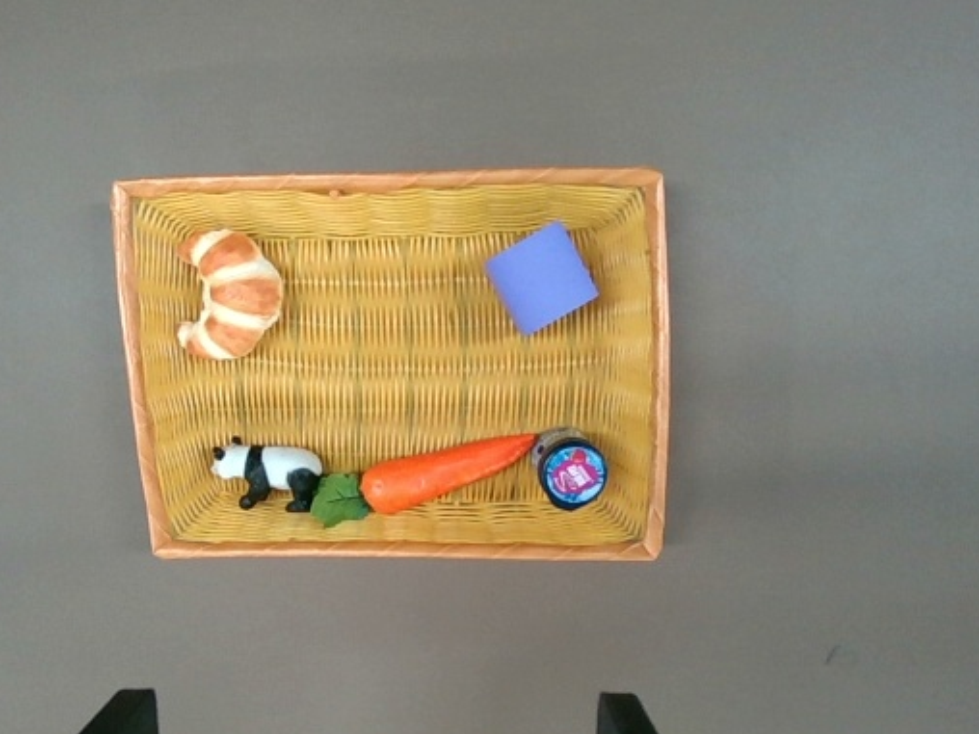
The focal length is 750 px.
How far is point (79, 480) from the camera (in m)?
0.64
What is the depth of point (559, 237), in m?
0.52
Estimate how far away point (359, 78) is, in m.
0.57
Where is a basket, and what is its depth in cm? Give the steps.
Pixel: (394, 355)
Endpoints: (128, 365), (667, 365)
Size in the image = 667 − 128 = 539 px
Real size ≈ 40.0 cm
Depth = focal length × real size ÷ size in the image = 750 × 40.0 ÷ 539 = 55.7 cm
